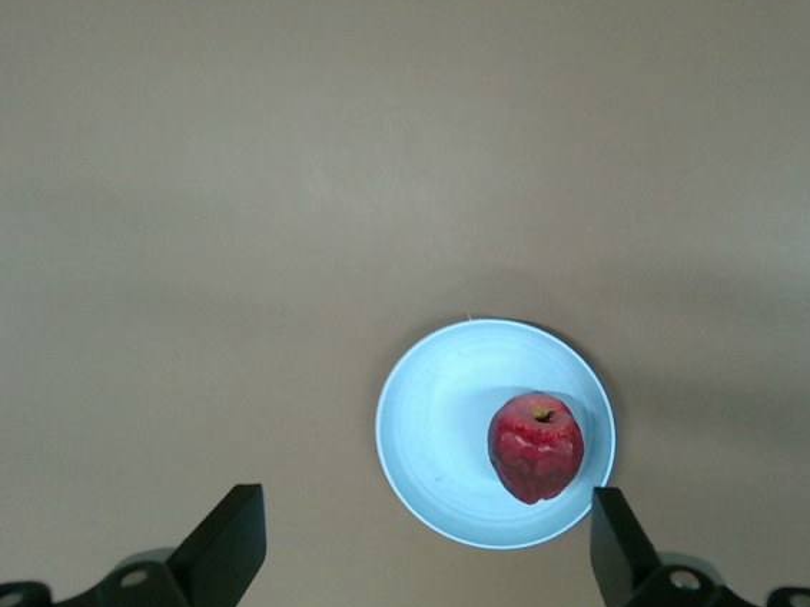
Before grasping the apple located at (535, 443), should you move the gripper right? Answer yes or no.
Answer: Yes
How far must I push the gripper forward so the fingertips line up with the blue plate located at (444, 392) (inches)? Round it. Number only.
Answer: 12
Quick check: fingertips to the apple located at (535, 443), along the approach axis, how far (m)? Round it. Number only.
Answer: 0.24
